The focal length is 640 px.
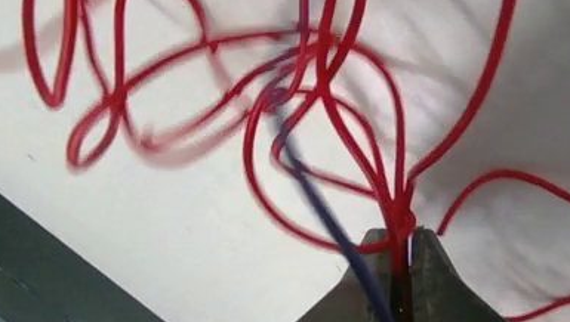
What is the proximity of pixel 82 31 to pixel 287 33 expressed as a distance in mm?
65

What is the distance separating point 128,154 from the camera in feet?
0.67

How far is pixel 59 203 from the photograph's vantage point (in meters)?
0.25

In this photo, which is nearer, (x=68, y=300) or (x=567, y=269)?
(x=567, y=269)

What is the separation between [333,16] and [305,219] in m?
0.07

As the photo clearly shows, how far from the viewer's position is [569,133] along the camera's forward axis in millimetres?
118

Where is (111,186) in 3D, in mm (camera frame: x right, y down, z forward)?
(-56, 8, 223)

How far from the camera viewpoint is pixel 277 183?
0.18m

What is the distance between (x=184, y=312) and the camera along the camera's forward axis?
0.849 ft

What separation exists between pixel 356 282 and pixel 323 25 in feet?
0.19

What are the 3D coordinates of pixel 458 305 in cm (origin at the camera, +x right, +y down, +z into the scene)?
(2.6, 2.1, 9.2)

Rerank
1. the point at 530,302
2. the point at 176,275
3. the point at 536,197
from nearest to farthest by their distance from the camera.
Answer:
the point at 536,197 < the point at 530,302 < the point at 176,275

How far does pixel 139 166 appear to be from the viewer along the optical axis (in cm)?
20.6

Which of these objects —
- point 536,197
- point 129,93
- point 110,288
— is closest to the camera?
point 536,197

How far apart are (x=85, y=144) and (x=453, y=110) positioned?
12.8 centimetres

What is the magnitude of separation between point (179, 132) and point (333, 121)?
0.05 metres

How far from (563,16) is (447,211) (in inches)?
2.34

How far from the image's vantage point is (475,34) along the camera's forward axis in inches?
4.57

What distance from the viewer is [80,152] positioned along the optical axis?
0.22m

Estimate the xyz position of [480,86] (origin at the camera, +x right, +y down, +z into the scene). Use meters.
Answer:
(0.039, -0.015, 0.123)

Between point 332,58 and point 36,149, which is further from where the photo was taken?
point 36,149

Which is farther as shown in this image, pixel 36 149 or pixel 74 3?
pixel 36 149

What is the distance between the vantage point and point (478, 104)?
0.13m
